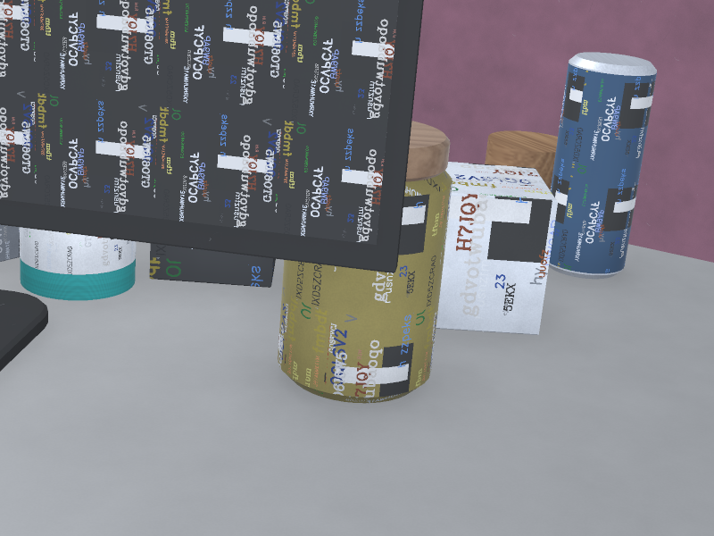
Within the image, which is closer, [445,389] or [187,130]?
[187,130]

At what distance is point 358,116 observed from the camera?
1.552 ft

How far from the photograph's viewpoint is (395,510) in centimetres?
46.2

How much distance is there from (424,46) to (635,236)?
0.293 meters

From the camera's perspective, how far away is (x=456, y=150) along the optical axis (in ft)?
4.094

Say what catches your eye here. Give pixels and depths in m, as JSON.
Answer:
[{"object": "can", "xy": [599, 162], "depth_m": 0.713}]

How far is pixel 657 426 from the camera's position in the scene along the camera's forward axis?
55.2cm

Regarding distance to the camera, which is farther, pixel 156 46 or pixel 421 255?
pixel 421 255

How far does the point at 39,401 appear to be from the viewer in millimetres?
524

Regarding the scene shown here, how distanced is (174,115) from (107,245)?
17.1 cm

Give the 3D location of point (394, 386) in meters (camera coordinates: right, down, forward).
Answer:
(0.017, 0.054, 0.545)

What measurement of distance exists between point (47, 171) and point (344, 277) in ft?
0.443

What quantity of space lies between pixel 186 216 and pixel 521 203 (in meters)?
0.200

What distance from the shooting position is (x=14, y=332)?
1.862ft

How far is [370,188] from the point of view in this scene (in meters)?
0.482

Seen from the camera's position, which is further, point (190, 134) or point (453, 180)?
point (453, 180)

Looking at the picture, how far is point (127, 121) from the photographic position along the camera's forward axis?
48.7 cm

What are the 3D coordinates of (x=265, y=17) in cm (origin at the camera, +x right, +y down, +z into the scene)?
(-3.6, -9.8, 46.5)
